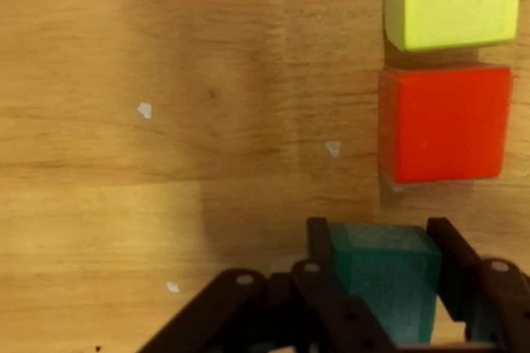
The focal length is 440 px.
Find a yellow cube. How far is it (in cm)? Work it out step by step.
Position in the image: (459, 22)
Edge pixels: (384, 23), (517, 23)
Apparent size = 517 - 384 = 133 px
Actual size ≈ 4.2 cm
Depth = focal length · actual size / apparent size = 440 · 4.2 / 133 = 13.9 cm
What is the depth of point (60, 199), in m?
0.179
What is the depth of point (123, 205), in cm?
18.1
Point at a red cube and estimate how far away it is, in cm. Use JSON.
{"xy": [453, 123], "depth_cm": 14.5}
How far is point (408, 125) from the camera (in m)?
0.145
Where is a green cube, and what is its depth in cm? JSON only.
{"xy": [390, 289], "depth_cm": 15.1}
